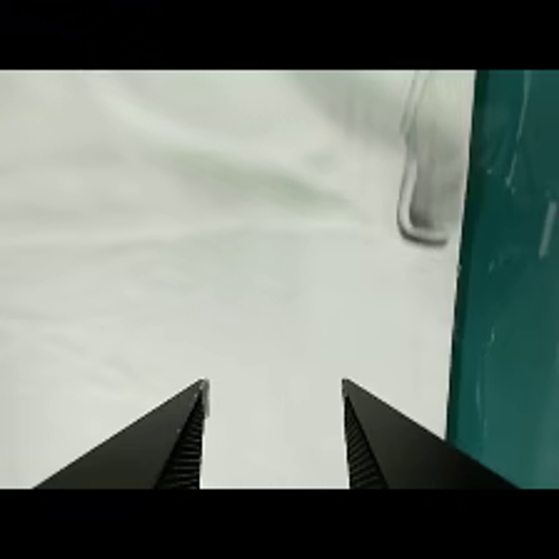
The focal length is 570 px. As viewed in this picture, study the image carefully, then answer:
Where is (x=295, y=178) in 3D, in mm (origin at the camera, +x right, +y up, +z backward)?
(23, 58, -249)

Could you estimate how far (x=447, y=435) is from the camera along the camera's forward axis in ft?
0.895

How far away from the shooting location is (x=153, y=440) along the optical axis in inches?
4.81

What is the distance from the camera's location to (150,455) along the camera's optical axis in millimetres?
116

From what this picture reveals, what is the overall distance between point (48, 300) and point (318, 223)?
155mm

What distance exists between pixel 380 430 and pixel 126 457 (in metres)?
0.056

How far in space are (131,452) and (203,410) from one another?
0.043 meters

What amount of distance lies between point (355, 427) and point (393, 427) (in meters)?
0.017

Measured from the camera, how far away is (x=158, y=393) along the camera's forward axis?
31.1cm

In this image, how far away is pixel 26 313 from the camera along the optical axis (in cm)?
31.9

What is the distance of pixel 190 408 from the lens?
0.142 metres

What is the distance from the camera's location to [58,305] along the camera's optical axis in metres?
0.311

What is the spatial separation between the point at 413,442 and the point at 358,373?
14.8cm

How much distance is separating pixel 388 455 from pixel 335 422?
0.165m

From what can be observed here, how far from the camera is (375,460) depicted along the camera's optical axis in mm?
128

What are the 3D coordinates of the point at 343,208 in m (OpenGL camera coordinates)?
(0.043, 0.044, -0.247)

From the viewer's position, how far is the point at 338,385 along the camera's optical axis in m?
0.275

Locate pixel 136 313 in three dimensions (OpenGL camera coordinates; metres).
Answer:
(-0.055, -0.001, -0.295)
